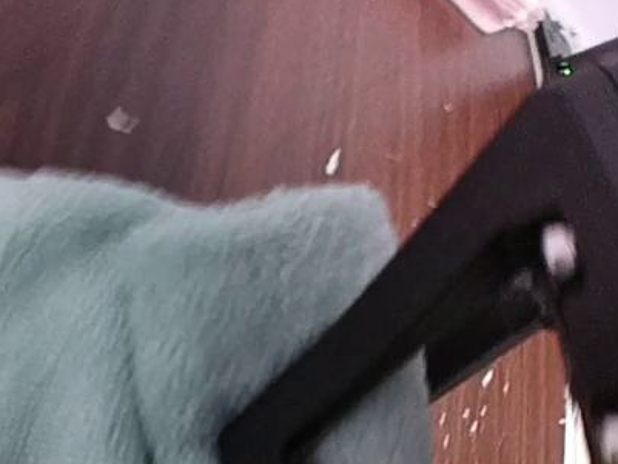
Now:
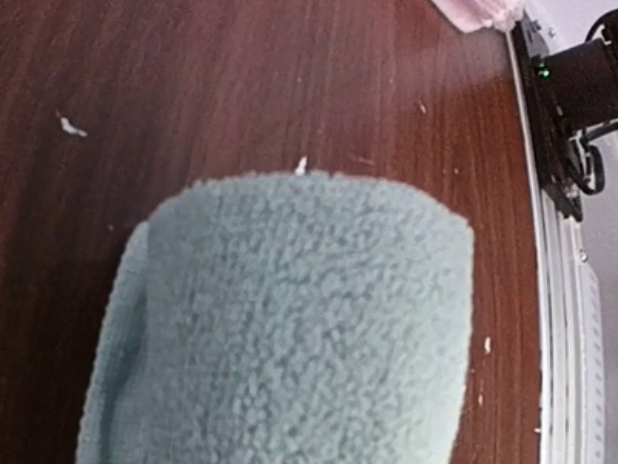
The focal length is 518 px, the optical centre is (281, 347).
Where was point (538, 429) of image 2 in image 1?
[560, 419]
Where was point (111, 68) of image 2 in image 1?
[155, 67]
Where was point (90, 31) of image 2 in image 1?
[134, 33]
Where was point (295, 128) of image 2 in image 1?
[326, 125]
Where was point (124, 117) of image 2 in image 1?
[168, 113]
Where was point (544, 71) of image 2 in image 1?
[566, 70]
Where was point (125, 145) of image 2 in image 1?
[170, 139]
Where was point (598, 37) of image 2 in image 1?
out of view
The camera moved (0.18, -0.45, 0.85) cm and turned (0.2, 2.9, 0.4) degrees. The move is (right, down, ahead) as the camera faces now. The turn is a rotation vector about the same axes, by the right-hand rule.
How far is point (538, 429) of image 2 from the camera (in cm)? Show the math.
Match in image 1: (560, 419)
Lens distortion: too large to triangulate
Depth ≈ 24.4 cm
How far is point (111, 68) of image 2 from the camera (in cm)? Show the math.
Match in image 1: (155, 67)
Lens distortion: too large to triangulate
Depth ≈ 10.6 cm
